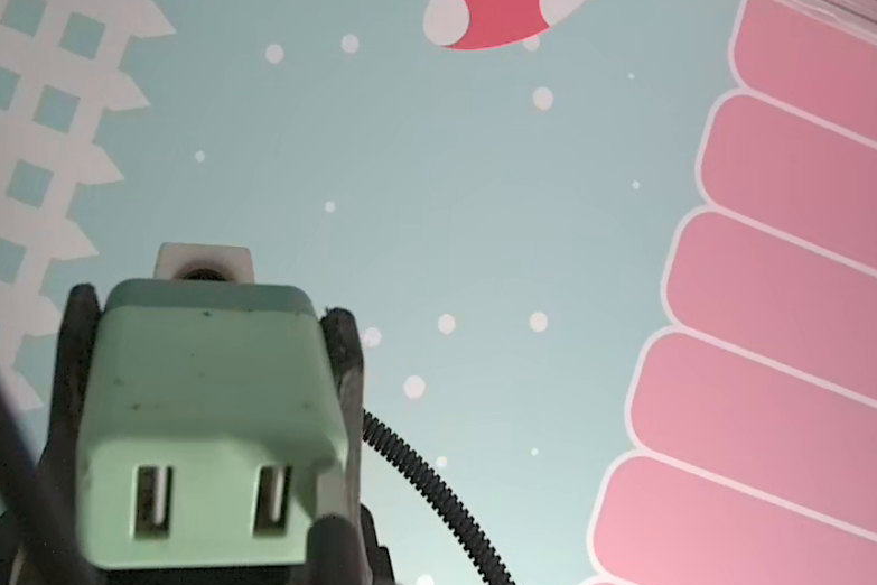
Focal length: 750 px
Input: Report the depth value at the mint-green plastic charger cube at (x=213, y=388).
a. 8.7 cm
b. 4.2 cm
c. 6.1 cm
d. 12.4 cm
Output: d. 12.4 cm
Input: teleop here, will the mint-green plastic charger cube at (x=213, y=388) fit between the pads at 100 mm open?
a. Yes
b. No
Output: a. Yes
